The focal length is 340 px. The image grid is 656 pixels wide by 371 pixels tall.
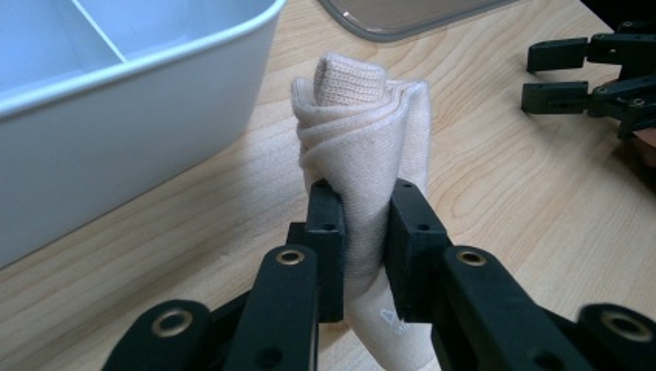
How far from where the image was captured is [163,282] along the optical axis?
0.132 m

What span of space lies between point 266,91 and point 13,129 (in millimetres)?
130

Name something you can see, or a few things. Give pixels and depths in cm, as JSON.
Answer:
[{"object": "white tray", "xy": [141, 116], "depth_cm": 9.7}, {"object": "rolled cream knitted cloth", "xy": [364, 147], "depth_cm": 8.3}]

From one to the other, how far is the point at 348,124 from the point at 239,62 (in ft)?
0.165

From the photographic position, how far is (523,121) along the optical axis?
25.6cm

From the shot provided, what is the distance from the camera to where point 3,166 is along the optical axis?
78mm

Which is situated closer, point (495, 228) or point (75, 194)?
point (75, 194)

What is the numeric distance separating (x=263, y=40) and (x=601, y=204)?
261 mm

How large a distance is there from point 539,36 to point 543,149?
0.150m

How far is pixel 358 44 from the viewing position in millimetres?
235

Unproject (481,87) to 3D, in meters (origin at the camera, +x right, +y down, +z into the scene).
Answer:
(0.119, -0.076, 0.259)

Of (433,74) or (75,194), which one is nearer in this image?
(75,194)

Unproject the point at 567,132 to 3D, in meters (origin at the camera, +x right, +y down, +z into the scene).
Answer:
(0.193, -0.043, 0.269)

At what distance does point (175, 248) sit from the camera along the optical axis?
0.139 metres

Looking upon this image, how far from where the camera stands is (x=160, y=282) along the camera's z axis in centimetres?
13.2

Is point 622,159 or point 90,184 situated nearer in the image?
point 90,184

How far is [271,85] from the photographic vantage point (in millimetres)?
194

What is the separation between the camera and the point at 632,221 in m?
0.244
